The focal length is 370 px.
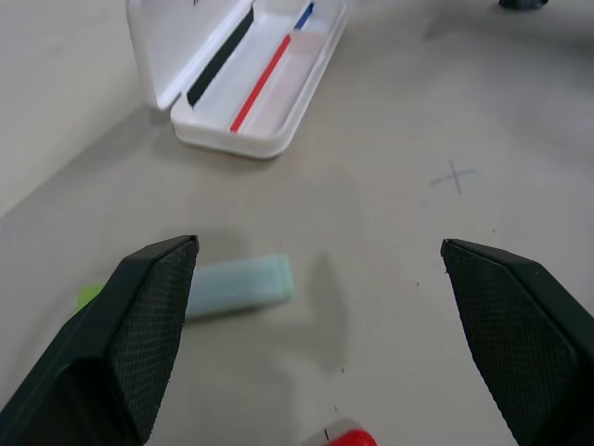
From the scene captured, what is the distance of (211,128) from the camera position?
0.795 ft

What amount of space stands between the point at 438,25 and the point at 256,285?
0.29 meters

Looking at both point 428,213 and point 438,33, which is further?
point 438,33

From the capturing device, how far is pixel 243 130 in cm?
26.1

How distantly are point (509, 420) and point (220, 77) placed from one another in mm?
287

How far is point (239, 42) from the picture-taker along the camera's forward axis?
0.31 m

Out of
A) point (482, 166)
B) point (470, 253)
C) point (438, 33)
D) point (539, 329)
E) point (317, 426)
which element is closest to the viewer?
point (539, 329)

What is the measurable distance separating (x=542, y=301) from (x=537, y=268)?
0.01m

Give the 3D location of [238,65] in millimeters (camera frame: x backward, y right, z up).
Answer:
(-298, -48, 130)

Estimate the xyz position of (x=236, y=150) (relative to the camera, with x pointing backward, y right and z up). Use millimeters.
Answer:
(-246, -41, 49)

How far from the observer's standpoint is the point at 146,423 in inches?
2.68

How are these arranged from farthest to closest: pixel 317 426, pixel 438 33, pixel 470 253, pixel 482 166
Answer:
pixel 438 33 → pixel 482 166 → pixel 317 426 → pixel 470 253

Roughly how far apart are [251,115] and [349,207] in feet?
0.35

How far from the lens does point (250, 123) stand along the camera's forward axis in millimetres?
265

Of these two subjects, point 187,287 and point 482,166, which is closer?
point 187,287

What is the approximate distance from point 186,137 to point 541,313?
234 mm

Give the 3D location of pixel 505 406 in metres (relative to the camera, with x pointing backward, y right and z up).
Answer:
(-0.073, 0.042, -0.037)

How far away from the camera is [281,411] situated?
166 mm

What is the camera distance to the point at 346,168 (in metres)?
0.24

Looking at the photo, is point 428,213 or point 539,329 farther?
point 428,213

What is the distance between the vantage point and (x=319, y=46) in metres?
0.31

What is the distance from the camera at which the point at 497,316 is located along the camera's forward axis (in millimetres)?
76

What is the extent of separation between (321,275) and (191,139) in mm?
131
